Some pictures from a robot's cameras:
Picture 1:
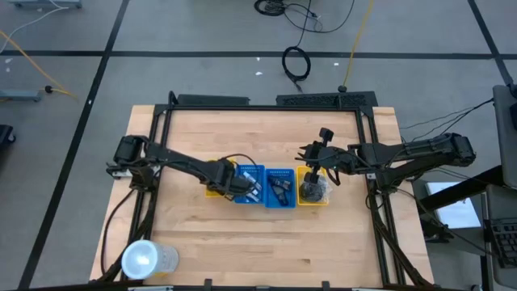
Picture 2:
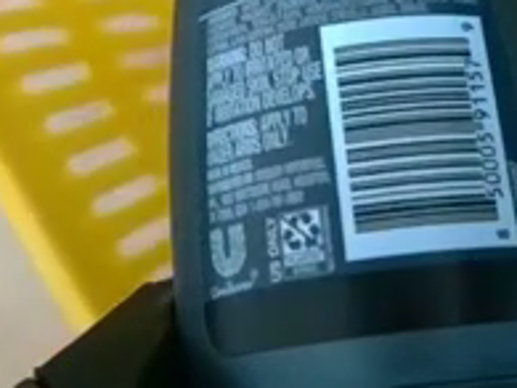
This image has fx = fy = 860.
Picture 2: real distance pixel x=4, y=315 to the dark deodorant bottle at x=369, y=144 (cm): 15.0
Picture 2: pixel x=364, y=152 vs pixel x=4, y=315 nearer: pixel x=364, y=152
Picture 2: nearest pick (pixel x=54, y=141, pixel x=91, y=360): pixel x=91, y=360
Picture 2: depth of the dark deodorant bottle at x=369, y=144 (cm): 7.8
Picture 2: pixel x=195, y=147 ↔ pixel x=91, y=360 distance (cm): 2.3
